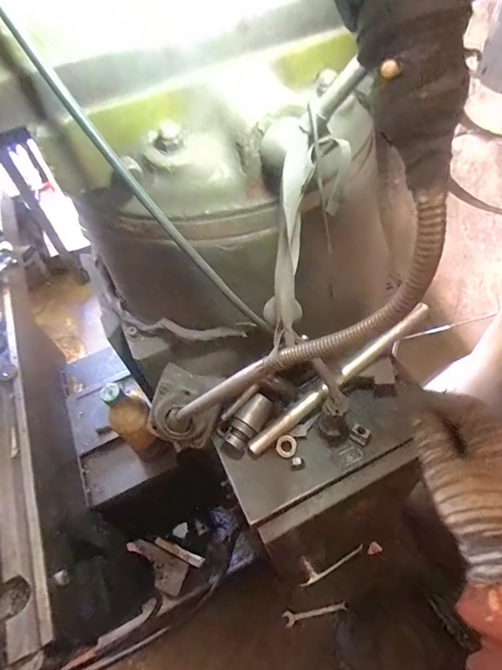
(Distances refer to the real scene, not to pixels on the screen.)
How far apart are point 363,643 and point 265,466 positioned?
89.2 cm

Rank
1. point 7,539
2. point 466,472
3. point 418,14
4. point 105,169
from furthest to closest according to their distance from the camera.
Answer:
point 7,539, point 105,169, point 466,472, point 418,14

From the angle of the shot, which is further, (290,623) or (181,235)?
(290,623)

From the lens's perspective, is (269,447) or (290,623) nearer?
(269,447)

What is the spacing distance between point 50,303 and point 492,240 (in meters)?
1.818

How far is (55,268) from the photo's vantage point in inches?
75.69

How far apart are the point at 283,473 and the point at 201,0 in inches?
23.20

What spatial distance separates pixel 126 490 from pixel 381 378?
48.9cm

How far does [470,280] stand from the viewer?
134.6 centimetres

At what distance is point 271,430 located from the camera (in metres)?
0.548

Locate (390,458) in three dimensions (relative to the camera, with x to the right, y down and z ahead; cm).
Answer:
(19.2, 17.1, 53.5)

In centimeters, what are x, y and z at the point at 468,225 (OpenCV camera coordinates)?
(68.7, -34.7, 122.7)

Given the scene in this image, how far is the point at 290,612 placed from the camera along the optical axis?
1150mm

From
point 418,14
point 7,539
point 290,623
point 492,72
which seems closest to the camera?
point 418,14

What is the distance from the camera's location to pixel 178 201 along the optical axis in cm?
35.8

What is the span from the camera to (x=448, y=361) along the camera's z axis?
1.495 metres

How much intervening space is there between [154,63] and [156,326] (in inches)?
10.99

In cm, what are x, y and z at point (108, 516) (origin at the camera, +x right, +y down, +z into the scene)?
(-28.4, 36.3, 77.3)

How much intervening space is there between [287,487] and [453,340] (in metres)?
1.206

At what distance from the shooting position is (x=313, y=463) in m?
0.541

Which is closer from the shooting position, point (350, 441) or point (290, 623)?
point (350, 441)

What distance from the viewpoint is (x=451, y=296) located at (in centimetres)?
148.2

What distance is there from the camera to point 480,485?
0.319 metres
